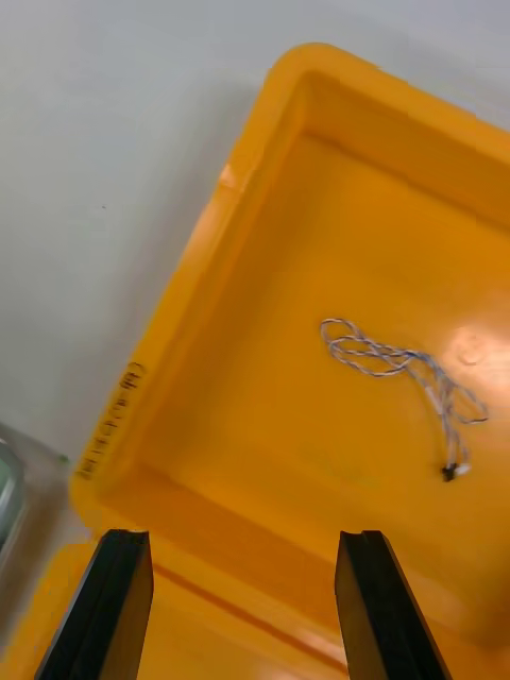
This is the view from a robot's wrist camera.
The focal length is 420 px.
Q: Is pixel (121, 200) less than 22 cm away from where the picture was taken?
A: no
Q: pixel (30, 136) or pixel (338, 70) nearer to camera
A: pixel (338, 70)
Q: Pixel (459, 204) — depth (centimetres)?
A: 28.2 cm
